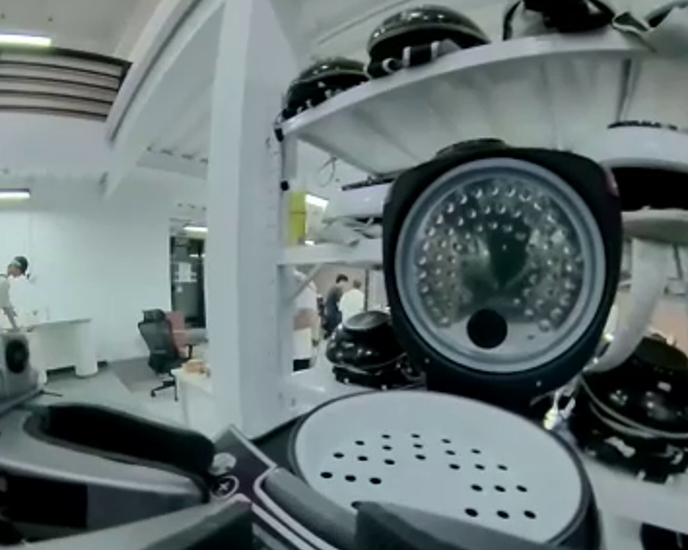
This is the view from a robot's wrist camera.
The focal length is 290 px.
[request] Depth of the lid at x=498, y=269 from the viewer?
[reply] The lid at x=498, y=269 sits about 12.8 inches away.
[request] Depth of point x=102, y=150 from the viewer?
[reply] Point x=102, y=150 sits about 100.0 inches away.
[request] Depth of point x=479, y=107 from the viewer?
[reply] Point x=479, y=107 sits about 30.9 inches away.
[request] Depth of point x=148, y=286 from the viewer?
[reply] Point x=148, y=286 sits about 151.3 inches away.
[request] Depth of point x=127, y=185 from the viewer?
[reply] Point x=127, y=185 sits about 144.2 inches away.
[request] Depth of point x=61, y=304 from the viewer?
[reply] Point x=61, y=304 sits about 113.4 inches away.
